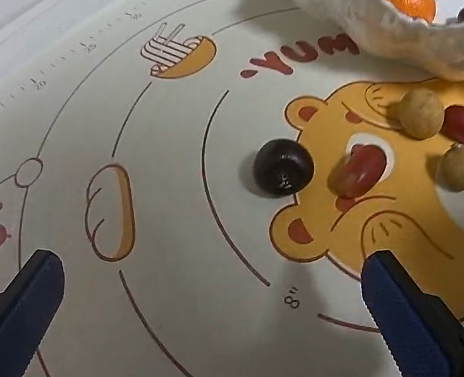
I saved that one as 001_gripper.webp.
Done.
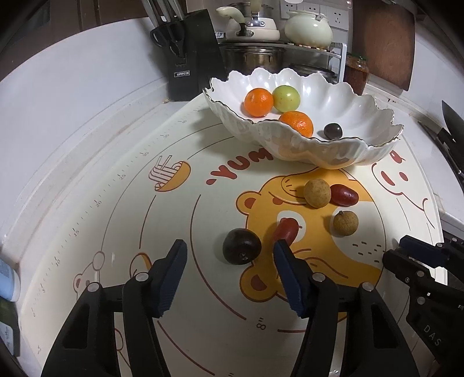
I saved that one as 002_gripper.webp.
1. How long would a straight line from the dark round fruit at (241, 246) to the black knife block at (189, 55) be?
Somewhere around 38.7 cm.
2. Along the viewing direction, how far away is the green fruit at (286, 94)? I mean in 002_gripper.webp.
The depth is 23.3 cm.
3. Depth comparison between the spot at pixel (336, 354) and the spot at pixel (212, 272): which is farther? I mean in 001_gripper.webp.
I'd go with the spot at pixel (212, 272).
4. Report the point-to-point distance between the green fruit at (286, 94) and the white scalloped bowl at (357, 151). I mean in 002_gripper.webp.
Close to 17.0 cm.
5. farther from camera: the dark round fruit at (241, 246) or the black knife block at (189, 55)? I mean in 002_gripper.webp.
It would be the black knife block.
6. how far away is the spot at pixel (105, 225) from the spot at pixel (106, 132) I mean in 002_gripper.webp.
The distance is about 22.0 cm.
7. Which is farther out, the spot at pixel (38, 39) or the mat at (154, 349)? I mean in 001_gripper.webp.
The spot at pixel (38, 39) is more distant.
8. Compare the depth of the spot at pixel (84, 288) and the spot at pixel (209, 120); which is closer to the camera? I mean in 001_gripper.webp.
The nearer one is the spot at pixel (84, 288).
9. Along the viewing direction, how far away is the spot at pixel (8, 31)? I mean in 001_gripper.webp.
Looks like 29.9 cm.
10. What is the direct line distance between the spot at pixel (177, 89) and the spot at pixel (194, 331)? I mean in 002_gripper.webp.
I'd say 43.9 cm.
